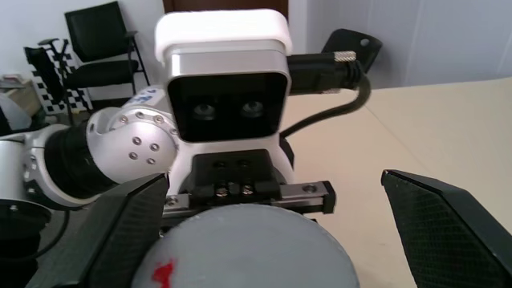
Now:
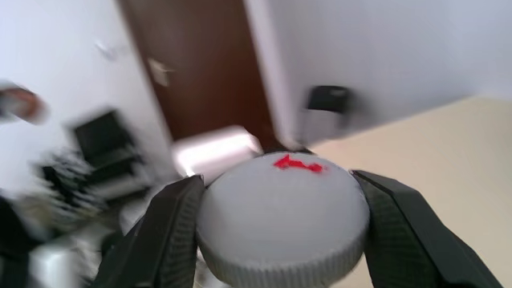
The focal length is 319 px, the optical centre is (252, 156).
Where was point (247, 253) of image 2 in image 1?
moved
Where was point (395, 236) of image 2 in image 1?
on the gripper
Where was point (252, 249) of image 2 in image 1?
moved
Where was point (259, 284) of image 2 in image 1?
moved
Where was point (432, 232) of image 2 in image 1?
on the gripper
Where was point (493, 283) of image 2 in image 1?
on the gripper
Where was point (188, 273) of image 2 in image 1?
on the gripper
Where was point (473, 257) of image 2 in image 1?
on the gripper
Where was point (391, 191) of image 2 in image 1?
on the gripper
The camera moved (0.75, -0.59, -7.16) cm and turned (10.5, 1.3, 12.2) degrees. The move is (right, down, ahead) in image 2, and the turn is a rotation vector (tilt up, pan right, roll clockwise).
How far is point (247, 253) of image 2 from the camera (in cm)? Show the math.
Match in image 1: it moved, so can't triangulate
Depth by eye ≈ 7.8 cm
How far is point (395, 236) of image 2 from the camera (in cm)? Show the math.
Match in image 1: it moves with the camera, so can't triangulate
Depth by eye ≈ 7.1 cm
